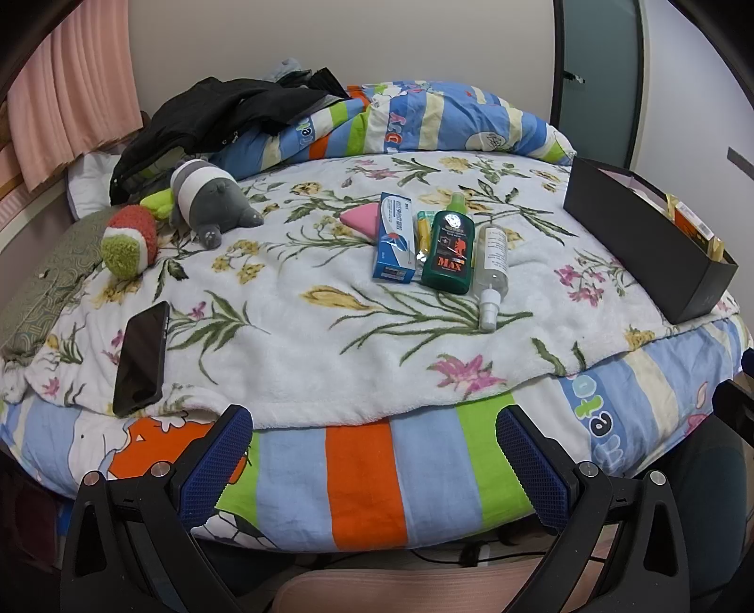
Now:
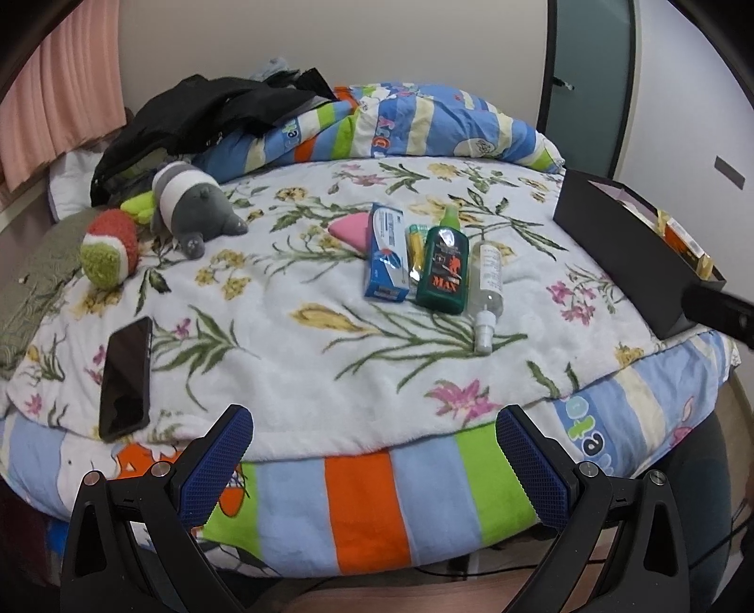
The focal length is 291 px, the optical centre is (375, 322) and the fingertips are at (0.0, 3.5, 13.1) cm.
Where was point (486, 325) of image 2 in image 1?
[491, 303]
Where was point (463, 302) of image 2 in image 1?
[468, 282]
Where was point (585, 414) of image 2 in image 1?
[593, 394]
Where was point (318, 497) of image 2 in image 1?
[317, 466]
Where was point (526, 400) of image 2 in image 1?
[530, 375]
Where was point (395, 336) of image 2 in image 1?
[400, 313]
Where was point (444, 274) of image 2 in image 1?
[449, 255]
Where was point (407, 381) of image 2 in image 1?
[410, 355]
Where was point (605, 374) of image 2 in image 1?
[613, 353]
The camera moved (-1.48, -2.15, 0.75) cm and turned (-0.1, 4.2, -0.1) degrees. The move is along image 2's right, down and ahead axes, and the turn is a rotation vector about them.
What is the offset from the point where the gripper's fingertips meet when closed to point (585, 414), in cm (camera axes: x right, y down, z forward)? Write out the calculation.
Match in image 1: (593, 394)
Lens distortion: too large to triangulate
Estimated depth ~ 20.9 cm
Right of the camera ~ 19.6 cm
Down from the camera ~ 8.6 cm
From the fingertips = (right, down, depth) - fingertips = (19.6, 8.6, 20.9) - (0.0, 3.5, 13.1) = (19.6, 5.1, 7.8) cm
Between the fingers? no
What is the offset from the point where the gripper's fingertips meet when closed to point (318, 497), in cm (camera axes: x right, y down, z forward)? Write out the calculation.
Match in image 1: (317, 466)
Lens distortion: too large to triangulate
Estimated depth ~ 17.7 cm
Right of the camera ~ -4.0 cm
Down from the camera ~ 12.4 cm
From the fingertips = (right, down, depth) - fingertips = (-4.0, 12.4, 17.7) - (0.0, 3.5, 13.1) = (-4.0, 8.9, 4.6) cm
Between the fingers? no
